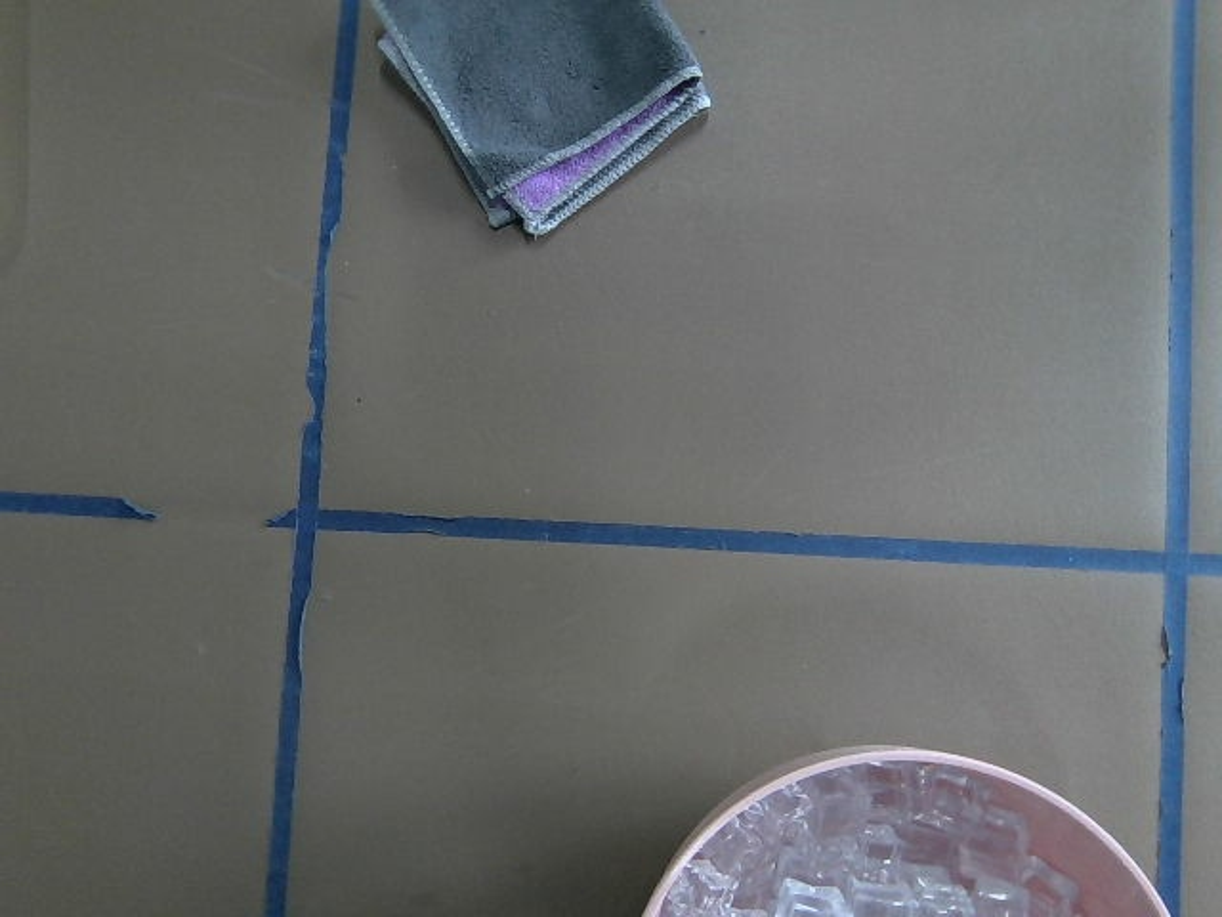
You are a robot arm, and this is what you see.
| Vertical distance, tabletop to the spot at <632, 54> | 16mm. |
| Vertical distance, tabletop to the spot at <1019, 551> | 0mm. |
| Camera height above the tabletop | 414mm. |
